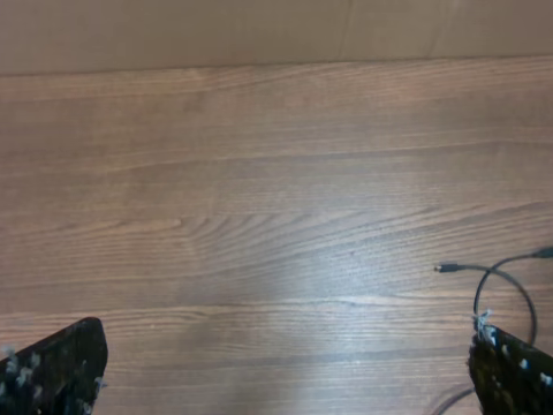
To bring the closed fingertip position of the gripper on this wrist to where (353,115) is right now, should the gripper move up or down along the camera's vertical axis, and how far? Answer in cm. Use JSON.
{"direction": "up", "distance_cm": 17.8}

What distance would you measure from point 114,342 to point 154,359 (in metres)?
0.058

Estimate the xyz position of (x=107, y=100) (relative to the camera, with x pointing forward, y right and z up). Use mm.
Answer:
(603, -267, 169)

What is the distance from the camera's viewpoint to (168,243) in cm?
53.3

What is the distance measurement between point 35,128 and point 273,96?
0.374 metres

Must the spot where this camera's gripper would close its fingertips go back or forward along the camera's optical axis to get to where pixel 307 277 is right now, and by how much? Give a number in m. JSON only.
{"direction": "forward", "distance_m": 0.419}

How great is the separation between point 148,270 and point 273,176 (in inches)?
8.67

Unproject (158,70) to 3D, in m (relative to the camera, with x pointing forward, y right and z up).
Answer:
(0.618, -0.192, 0.223)

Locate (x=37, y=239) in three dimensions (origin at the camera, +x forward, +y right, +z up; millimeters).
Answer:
(541, -338, -45)

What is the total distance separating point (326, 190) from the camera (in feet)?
1.803

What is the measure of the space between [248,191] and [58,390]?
476 millimetres

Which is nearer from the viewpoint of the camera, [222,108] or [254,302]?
[254,302]

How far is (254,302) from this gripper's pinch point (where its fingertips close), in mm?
423

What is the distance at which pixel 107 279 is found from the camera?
0.521 meters

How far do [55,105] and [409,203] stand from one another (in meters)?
0.569

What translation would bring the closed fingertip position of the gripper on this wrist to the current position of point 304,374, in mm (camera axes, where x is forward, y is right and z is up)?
(383, 33, -180)

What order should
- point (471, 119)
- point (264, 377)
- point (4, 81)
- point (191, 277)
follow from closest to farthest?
point (264, 377)
point (191, 277)
point (471, 119)
point (4, 81)

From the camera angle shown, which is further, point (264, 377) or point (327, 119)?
point (327, 119)

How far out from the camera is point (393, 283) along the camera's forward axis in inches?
19.98

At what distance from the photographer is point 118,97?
1.984 feet

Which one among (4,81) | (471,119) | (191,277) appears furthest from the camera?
(4,81)

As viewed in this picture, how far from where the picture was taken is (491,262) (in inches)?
20.14

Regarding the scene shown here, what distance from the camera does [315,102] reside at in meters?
0.593

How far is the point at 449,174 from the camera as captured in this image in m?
0.552

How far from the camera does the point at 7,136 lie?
1.935ft

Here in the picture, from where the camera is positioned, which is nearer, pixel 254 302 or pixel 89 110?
pixel 254 302

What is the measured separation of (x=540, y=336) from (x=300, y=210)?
36.6 cm
